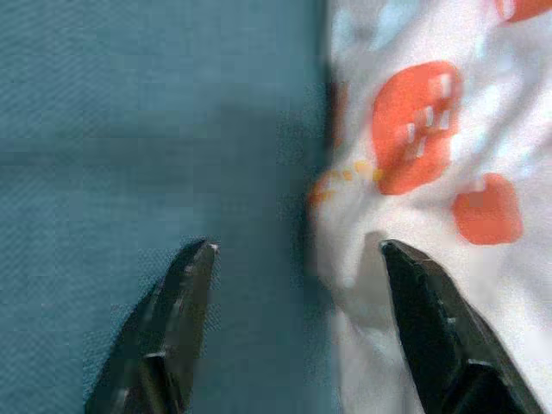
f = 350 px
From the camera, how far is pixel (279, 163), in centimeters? 15.0 cm
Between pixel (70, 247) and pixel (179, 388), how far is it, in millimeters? 46 mm
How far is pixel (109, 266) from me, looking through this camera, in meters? 0.097 m
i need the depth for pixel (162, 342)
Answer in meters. 0.072 m
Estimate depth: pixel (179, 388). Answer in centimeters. 7.6 cm
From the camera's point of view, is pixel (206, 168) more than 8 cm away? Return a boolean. True
